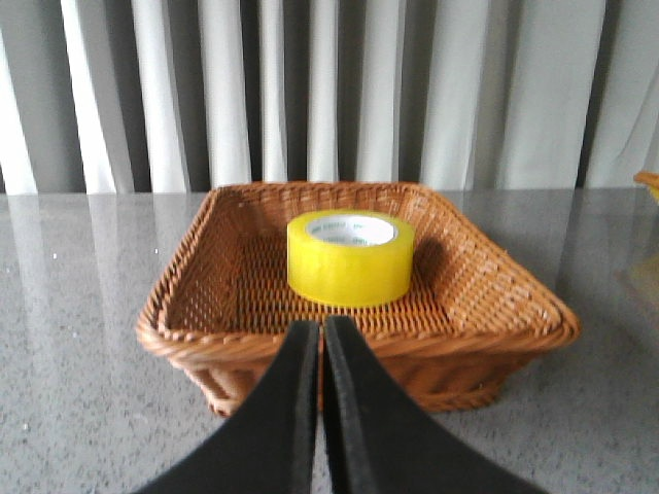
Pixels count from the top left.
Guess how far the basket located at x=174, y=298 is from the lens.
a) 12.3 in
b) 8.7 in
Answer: a
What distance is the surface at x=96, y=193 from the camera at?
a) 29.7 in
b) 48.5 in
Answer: a
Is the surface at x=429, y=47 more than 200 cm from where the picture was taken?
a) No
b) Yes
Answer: a
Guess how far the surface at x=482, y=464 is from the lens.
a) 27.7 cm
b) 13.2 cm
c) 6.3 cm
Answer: c
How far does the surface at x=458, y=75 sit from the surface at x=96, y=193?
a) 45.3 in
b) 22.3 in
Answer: b
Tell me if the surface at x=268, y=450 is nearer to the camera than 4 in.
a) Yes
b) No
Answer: a
